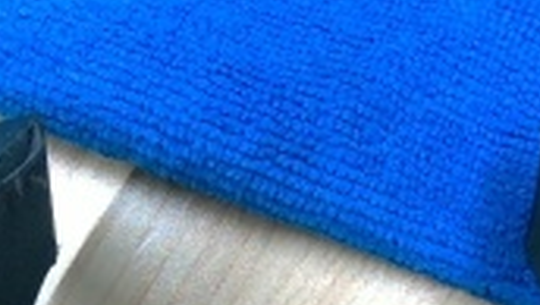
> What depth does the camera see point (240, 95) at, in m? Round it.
Somewhere near 0.10 metres.
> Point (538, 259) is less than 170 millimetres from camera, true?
Yes.
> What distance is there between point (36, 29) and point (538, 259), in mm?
78 millimetres
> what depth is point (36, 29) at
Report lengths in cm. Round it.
About 10 centimetres from the camera.
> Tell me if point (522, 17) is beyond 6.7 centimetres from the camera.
Yes.
